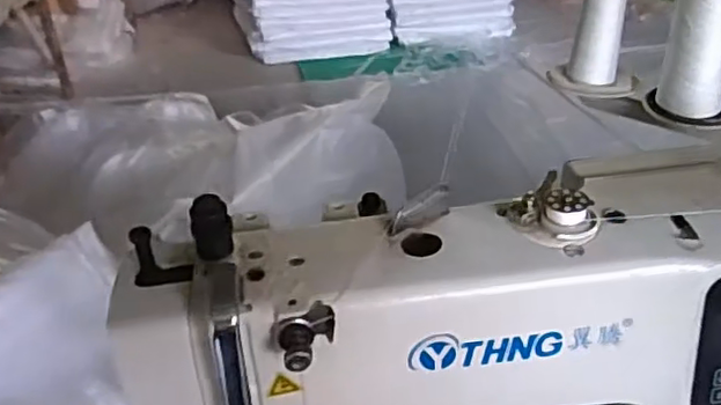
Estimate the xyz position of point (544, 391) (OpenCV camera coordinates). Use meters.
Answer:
(0.103, 0.105, 0.388)

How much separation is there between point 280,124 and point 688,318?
1.46m

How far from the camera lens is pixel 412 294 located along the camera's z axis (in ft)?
1.25

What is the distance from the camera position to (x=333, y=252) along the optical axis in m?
0.38

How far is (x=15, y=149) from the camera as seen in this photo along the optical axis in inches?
78.70

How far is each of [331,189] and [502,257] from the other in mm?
1464

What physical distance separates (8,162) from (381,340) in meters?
1.82

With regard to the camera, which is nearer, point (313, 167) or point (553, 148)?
point (313, 167)

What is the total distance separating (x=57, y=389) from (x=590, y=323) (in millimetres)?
380

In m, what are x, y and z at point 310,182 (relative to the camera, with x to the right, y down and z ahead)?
(-0.113, -0.052, 1.796)

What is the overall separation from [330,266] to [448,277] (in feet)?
0.20

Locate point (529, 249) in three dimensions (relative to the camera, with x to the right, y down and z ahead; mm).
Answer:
(93, 26, 381)

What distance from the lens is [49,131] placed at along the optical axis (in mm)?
2014

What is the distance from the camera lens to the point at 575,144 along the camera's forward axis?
263.2cm

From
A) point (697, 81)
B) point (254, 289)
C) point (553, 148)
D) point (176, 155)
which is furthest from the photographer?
point (553, 148)

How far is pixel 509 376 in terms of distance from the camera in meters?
0.38

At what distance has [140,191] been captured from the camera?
5.559 ft

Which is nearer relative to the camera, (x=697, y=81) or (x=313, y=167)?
(x=697, y=81)

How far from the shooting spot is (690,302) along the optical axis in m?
0.37

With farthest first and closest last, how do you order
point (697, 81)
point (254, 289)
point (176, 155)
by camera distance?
point (176, 155)
point (697, 81)
point (254, 289)

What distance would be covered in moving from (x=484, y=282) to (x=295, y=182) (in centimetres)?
140.6

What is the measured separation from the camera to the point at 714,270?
0.36 metres

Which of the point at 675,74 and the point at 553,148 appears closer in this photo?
the point at 675,74
